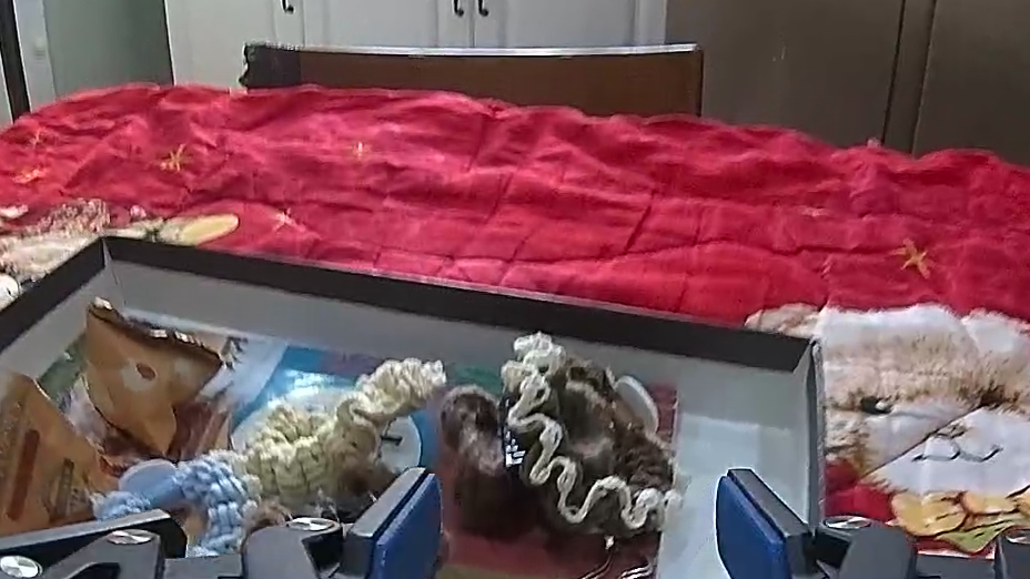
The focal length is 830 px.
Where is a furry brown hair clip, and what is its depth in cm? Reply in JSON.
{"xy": [571, 455], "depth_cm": 23.4}
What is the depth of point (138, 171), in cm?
50.1
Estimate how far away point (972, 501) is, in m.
0.260
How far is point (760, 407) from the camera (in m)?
0.293
